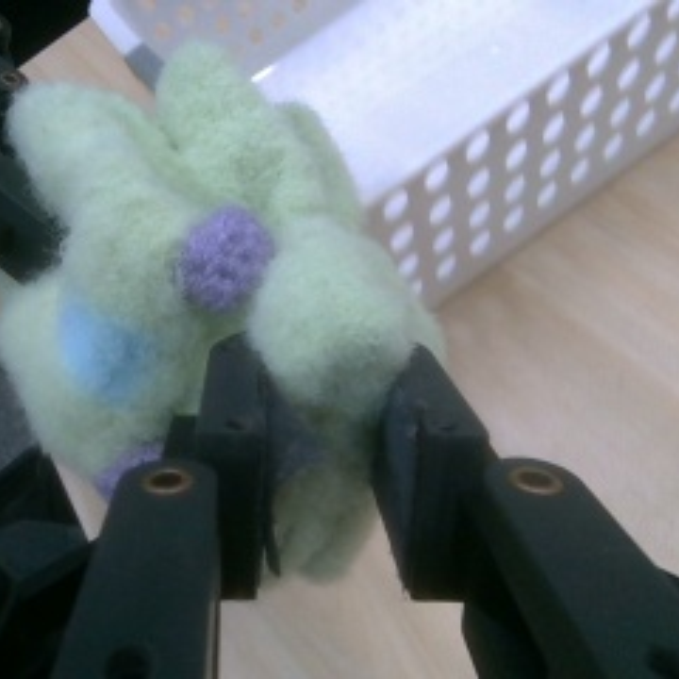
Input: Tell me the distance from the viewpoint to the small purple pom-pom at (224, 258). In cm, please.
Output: About 8.7 cm
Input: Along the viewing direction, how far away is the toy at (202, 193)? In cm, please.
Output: About 9.7 cm
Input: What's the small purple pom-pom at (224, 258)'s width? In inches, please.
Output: About 0.4 in
